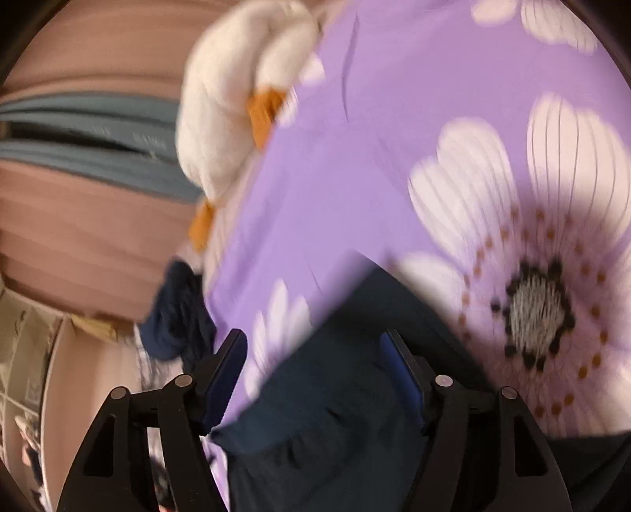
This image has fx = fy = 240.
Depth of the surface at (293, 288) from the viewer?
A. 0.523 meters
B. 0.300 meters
B. 0.300 meters
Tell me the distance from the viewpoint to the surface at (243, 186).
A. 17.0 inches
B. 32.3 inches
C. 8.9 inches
A. 17.0 inches
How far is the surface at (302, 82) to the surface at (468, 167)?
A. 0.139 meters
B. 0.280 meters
B. 0.280 meters
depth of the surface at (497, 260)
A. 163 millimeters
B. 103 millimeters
B. 103 millimeters
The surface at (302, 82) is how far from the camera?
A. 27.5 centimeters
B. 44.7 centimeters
A. 27.5 centimeters
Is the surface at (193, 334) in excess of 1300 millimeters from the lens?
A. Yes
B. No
B. No
